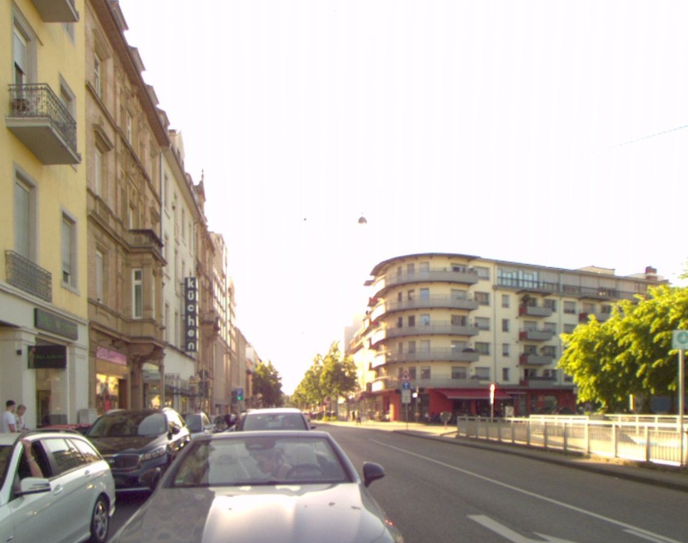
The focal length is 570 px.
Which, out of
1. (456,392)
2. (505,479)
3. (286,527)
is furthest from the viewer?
(456,392)

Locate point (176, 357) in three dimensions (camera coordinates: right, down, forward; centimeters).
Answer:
(-1020, 506, 3331)

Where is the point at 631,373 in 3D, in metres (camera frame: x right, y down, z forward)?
(15.13, 5.54, 31.43)

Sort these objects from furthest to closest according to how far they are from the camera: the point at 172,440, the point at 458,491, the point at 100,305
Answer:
the point at 100,305, the point at 458,491, the point at 172,440

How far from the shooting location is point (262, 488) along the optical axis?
189 inches

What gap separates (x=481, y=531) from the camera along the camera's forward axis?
282 inches

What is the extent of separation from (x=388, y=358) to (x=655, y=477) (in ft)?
167

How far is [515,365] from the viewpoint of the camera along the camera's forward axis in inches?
2639

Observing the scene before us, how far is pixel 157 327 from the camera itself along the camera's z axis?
2422cm

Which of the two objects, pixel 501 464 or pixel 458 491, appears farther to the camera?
pixel 501 464

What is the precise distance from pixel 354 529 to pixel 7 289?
1253 centimetres

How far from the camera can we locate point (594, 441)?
1606 cm

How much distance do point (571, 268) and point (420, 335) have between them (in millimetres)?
22174

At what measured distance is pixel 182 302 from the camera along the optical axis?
3635cm

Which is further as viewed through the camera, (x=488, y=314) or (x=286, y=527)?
(x=488, y=314)

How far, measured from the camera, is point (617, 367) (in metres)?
32.2

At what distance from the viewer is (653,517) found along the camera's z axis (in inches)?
337

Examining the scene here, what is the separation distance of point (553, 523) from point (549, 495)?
288 cm

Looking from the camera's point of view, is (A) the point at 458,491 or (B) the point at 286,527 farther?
(A) the point at 458,491

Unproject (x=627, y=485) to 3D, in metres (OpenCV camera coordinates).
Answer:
(6.31, 4.77, 12.61)

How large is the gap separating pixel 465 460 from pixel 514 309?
53.4 metres

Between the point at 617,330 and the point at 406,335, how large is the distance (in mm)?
32146

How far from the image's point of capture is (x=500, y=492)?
10854 mm
